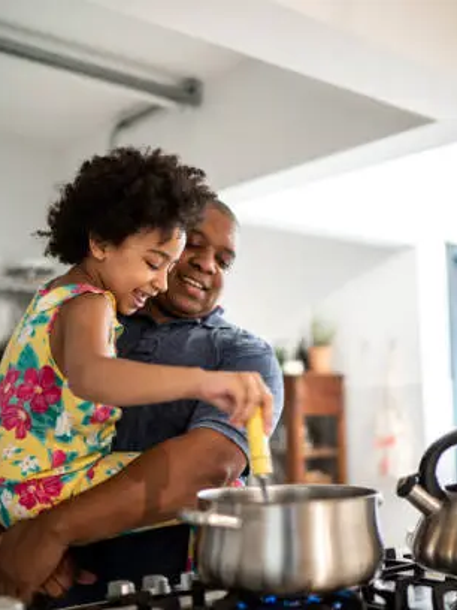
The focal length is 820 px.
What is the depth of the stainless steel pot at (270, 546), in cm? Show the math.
Endpoints: (194, 544), (380, 536)
True span ≈ 19.7 cm
Span in the image = √((380 − 194)² + (544 − 536)²) = 186 px
Depth = focal length × true span / span in the image = 820 × 19.7 / 186 = 86.8 cm
